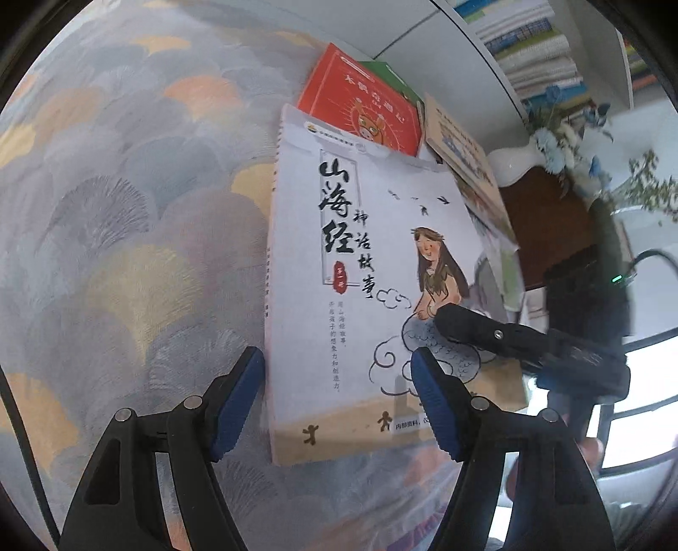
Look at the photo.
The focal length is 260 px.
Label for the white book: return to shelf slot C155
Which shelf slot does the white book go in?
Slot C155
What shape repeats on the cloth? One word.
Scallops
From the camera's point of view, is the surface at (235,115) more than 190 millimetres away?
No
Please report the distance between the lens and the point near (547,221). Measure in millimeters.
Roughly 481 millimetres
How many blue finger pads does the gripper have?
The gripper has two blue finger pads.
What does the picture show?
A gripper with blue-padded fingers is reaching toward a white illustrated book with Chinese writing, lying on a patterned cloth with other books behind it.
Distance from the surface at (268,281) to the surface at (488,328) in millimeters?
Roughly 114 millimetres
